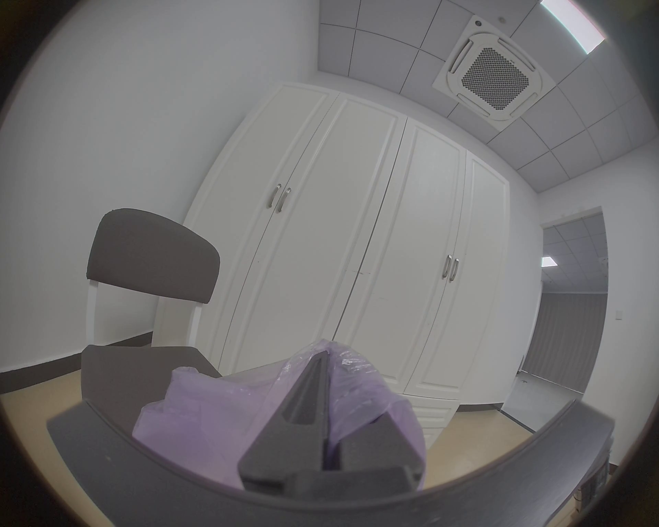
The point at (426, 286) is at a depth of 69.4 cm.
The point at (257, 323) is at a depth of 64.6 cm.
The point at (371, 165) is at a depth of 71.8 cm.
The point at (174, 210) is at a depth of 60.8 cm.
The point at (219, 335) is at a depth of 63.3 cm.
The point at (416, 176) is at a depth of 72.8 cm.
